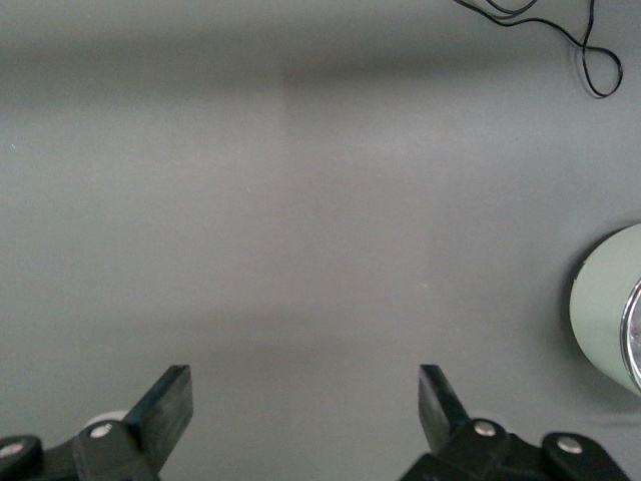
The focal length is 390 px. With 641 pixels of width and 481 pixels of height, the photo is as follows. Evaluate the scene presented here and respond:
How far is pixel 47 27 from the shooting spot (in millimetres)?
596

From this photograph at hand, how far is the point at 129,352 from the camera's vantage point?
646 millimetres

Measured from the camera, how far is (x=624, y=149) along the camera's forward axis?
0.55 meters

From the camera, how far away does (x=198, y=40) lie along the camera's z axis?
579 millimetres

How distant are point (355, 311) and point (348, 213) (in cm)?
15.2

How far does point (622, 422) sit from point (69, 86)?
1.01 m

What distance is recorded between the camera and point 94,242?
62.9 cm

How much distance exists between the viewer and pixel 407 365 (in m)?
0.61

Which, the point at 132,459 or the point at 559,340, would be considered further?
the point at 559,340

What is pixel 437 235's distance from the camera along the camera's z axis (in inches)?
23.02

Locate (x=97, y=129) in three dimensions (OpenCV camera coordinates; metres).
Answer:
(-0.357, -0.178, 0.608)

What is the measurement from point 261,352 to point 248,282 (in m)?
0.12

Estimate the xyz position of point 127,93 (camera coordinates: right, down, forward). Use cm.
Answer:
(-30.4, -23.1, 59.7)

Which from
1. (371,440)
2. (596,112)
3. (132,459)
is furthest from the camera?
(371,440)

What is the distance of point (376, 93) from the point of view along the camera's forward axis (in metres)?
0.57

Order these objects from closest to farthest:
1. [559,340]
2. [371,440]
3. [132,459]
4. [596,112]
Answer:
[132,459]
[596,112]
[559,340]
[371,440]

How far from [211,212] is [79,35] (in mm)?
340

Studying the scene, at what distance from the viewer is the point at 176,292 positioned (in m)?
0.63

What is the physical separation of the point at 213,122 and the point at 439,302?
0.44 m

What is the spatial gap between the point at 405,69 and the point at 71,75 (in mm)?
515

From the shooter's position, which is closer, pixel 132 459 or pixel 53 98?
pixel 132 459

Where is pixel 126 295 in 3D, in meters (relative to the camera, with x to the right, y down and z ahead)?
(-0.324, 0.087, 0.635)

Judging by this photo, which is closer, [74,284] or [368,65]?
[368,65]
